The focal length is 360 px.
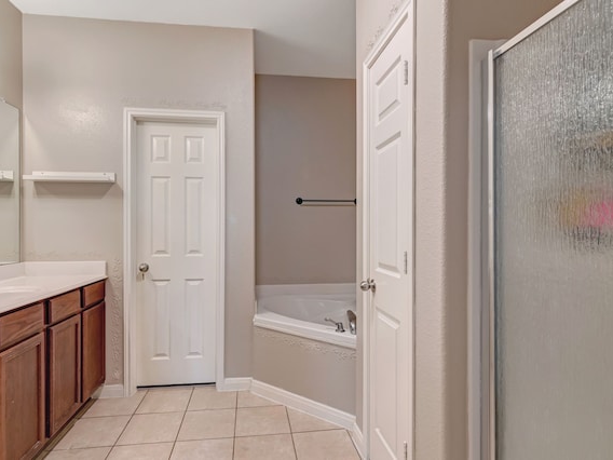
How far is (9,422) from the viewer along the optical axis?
1.51 m

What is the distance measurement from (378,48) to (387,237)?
856 millimetres

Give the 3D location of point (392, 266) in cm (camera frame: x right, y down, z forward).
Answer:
(36, 15, 153)

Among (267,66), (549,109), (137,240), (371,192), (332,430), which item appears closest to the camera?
(549,109)

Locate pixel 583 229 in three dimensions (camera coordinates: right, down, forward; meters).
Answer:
(0.62, 0.00, 0.82)

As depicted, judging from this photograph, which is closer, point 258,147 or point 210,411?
point 210,411

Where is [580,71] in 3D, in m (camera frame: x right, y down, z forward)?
(0.62, -0.36, 0.84)

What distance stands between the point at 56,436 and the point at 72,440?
106 mm

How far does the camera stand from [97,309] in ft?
7.87

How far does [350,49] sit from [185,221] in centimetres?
196

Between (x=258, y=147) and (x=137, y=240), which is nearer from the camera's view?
(x=137, y=240)

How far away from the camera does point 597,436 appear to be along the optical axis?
79 cm

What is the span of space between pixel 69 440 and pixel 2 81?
226 cm

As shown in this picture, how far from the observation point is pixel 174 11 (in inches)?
96.5

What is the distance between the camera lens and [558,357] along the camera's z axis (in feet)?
2.91

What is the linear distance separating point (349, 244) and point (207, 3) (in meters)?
2.30

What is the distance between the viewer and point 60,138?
8.13 ft

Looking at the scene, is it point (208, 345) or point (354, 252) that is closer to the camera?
point (208, 345)

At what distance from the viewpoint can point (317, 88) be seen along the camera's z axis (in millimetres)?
3473

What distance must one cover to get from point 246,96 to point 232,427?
2.28 metres

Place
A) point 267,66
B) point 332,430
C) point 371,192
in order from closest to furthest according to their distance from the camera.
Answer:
point 371,192 < point 332,430 < point 267,66

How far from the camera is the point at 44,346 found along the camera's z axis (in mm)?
1801

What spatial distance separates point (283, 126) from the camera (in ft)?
11.2
